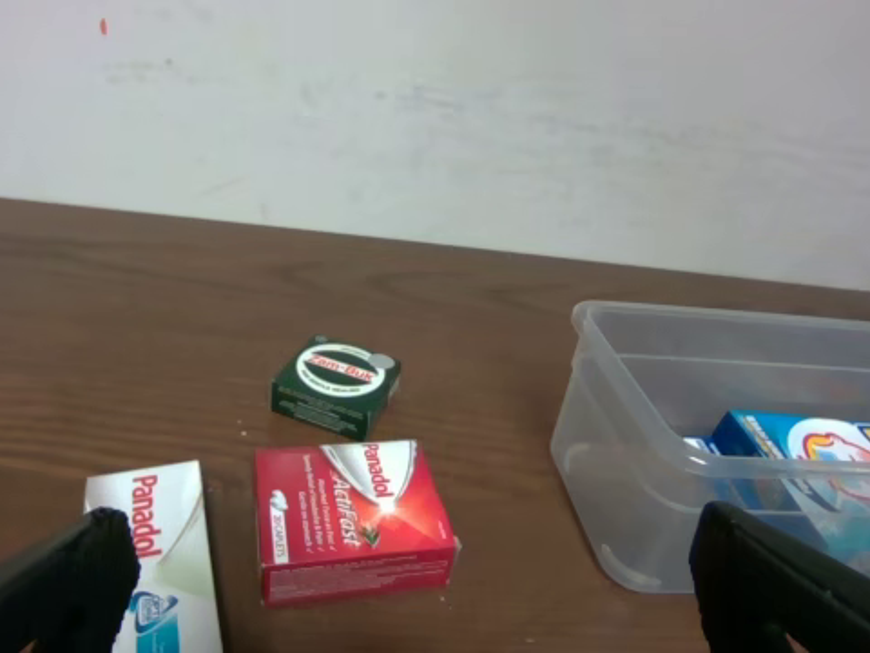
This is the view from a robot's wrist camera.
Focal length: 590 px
width of the green box seen at 336,383? [centimeters] Return JSON. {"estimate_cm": 6.8}
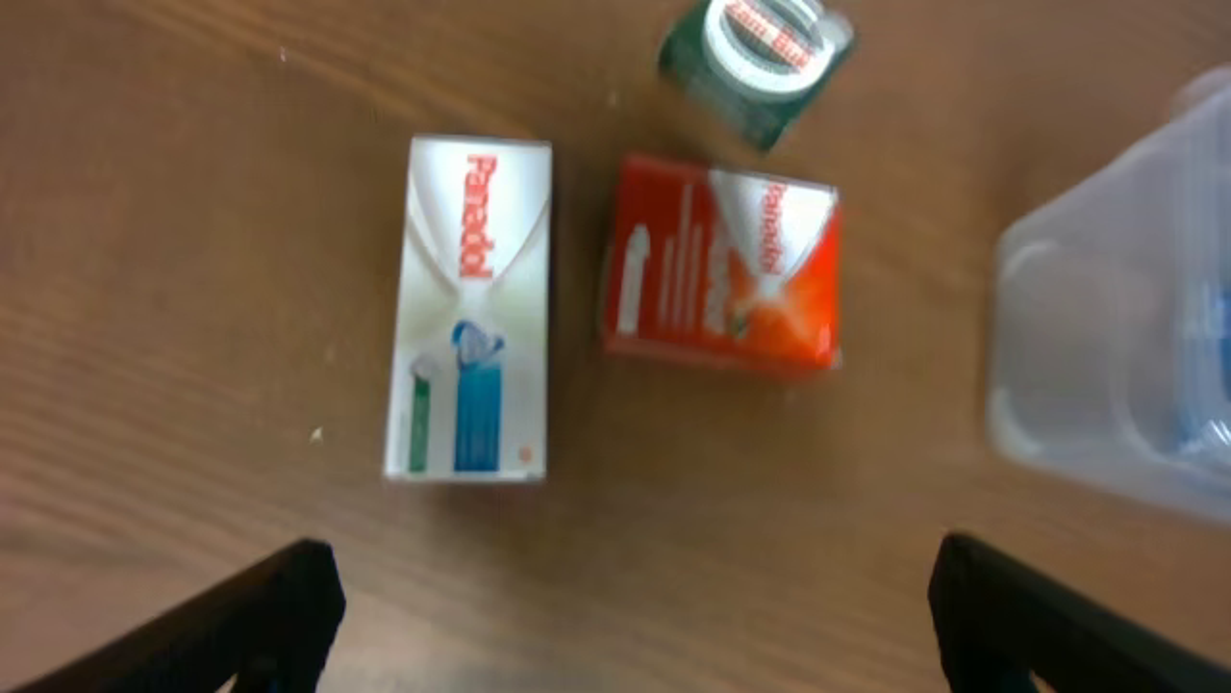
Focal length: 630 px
width of the white box seen at 468,393? [centimeters] Return JSON. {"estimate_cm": 5.0}
